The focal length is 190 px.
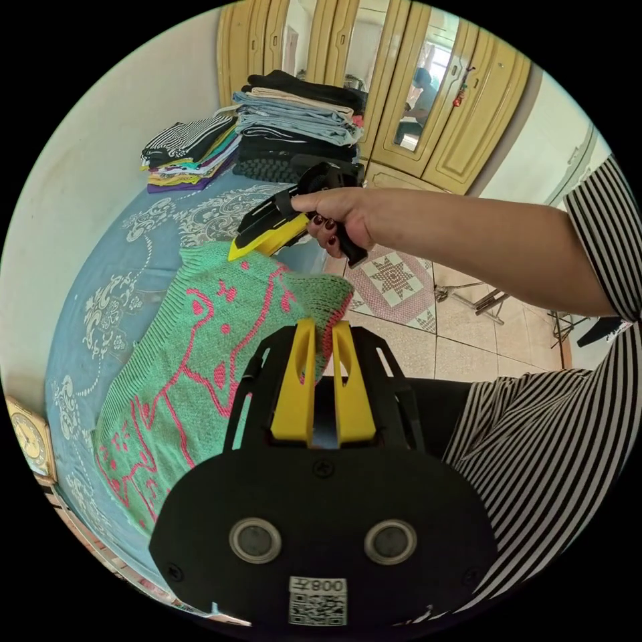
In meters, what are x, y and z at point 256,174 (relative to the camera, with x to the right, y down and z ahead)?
(-0.271, -0.617, 0.586)

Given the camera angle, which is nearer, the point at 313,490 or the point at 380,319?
the point at 313,490

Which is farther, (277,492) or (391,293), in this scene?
(391,293)

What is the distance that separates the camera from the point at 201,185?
0.58m

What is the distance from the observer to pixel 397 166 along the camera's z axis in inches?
42.64

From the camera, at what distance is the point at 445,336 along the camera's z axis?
44.85 inches

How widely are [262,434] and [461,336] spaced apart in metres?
1.51

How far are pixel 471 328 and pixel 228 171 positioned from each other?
185.6 cm

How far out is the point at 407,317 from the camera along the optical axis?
1149 mm

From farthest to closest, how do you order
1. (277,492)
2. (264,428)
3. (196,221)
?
(196,221), (264,428), (277,492)

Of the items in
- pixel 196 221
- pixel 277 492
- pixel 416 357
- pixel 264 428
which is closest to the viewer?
pixel 277 492

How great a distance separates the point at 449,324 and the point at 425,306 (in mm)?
228

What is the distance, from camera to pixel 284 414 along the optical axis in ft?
0.22

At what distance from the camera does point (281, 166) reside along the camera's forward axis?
1.795 feet

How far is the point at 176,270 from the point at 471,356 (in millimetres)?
1699

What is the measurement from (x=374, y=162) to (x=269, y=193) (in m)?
1.11

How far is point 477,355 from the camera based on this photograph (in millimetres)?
1114

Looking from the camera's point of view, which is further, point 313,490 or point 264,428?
point 264,428

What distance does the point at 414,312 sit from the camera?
1.17 m

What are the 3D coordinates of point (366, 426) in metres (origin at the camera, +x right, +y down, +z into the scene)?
(0.017, 0.038, 0.064)

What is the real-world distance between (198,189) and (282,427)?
98.0 cm

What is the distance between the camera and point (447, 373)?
103.8cm

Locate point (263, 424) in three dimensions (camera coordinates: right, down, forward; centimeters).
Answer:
(-2.3, 3.7, 6.4)
